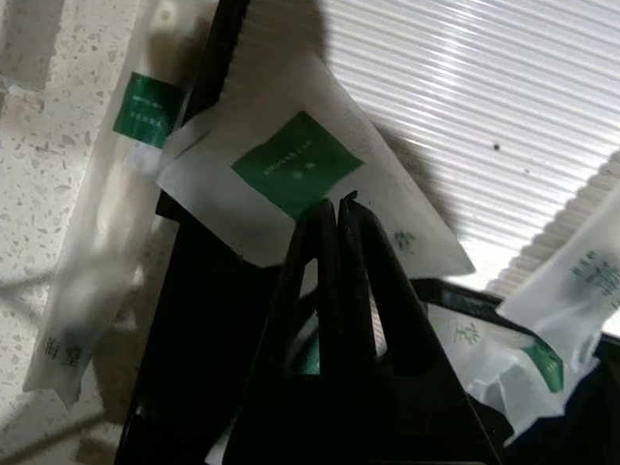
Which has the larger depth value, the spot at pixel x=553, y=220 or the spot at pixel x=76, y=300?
spot at pixel x=76, y=300
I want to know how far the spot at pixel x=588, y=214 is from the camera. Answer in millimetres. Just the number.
185
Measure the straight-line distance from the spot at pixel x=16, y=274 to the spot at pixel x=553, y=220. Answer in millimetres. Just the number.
242
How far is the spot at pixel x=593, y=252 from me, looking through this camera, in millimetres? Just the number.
163
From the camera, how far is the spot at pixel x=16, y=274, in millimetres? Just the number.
248
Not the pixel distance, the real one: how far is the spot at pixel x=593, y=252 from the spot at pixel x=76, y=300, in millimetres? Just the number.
213
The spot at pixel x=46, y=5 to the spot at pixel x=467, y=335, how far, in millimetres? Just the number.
228
